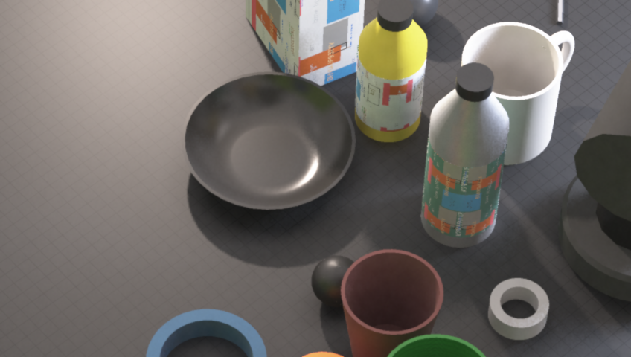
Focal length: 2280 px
Input: Need depth of the bowl at (268, 140) from the camera. [centimeters] A rough figure will do. Answer in JSON.
Output: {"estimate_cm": 200}
Input: Please estimate how far point (367, 226) lies from the bottle at (391, 74). [centimeters] A rough figure will do. Answer in JSON.
Output: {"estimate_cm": 13}
Input: Checking: how far is the bottle at (391, 74) from my camera right now (centimeters)? A rough figure will do. Answer in JSON.
Output: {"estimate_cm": 193}
